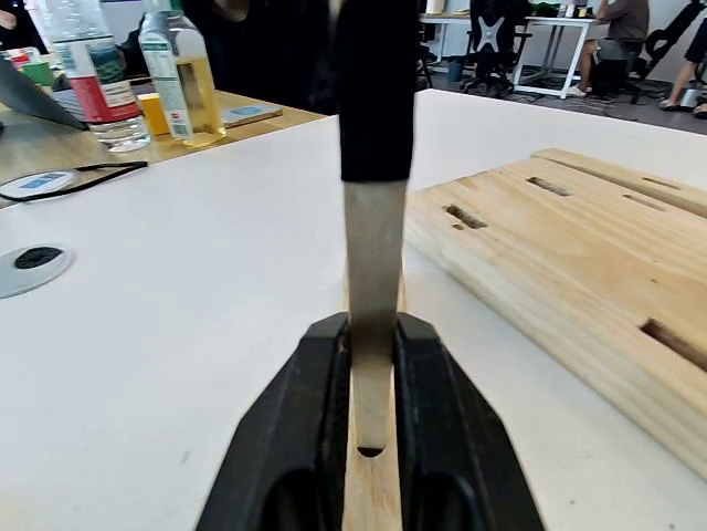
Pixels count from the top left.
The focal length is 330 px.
est. distance the point at [644, 365] to the thin wooden bar seen at [375, 237]: 12.1 cm
est. distance the point at [499, 383] to the point at [160, 35]: 50.9 cm
est. distance the point at [322, 407] to the point at [105, 115]: 53.8 cm
est. distance the point at [351, 329] to the point at [360, 470]: 5.8 cm
depth gap the point at [105, 115] vs the point at [322, 407]: 35.9 cm
sensor-to-thin wooden bar seen at [375, 237] distance: 6.9 cm
camera proximity the point at [360, 470] vs the point at [351, 329]: the point at [351, 329]
depth reading for the point at [644, 365]: 12.4 cm
